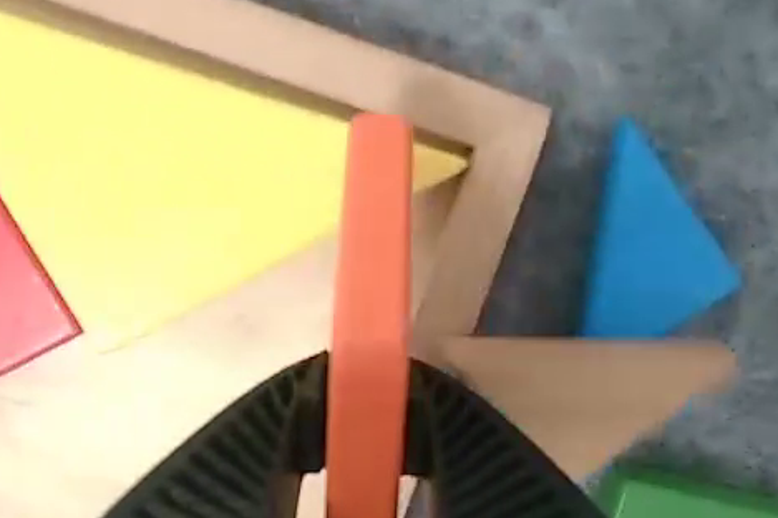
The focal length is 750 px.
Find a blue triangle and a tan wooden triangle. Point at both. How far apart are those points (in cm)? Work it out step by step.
Blue triangle: at (659, 264), depth ≈ 12.7 cm
Tan wooden triangle: at (583, 397), depth ≈ 12.3 cm
Offset across the image ≈ 2.6 cm
Depth offset = 12.7 − 12.3 = 0.4 cm
Straight-line distance = √(offset across the image² + depth offset²) = √(2.6² + 0.4²) = 2.6 cm
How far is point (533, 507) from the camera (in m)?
0.09
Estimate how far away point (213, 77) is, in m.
0.12
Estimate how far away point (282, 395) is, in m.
0.11
